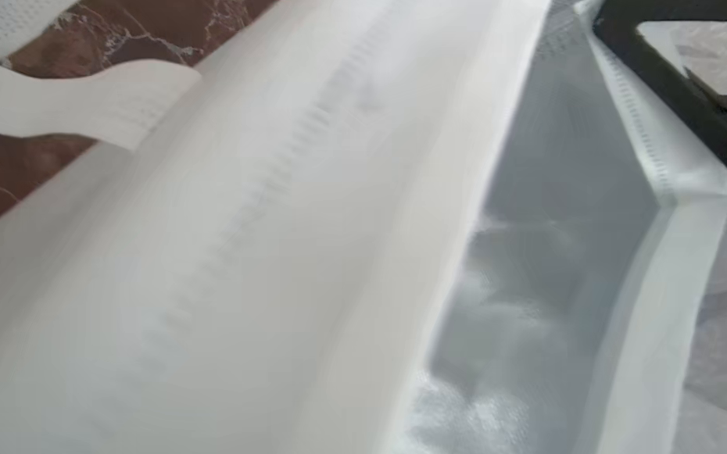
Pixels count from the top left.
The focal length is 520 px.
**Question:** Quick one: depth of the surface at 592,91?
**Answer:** 23.2 cm.

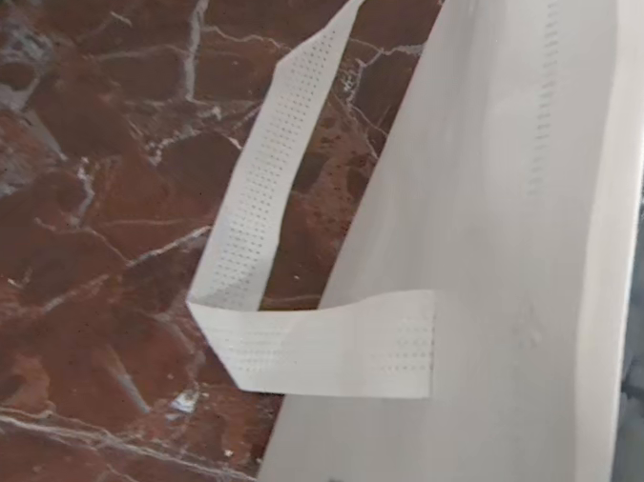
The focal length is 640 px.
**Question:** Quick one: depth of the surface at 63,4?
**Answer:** 40.5 cm.

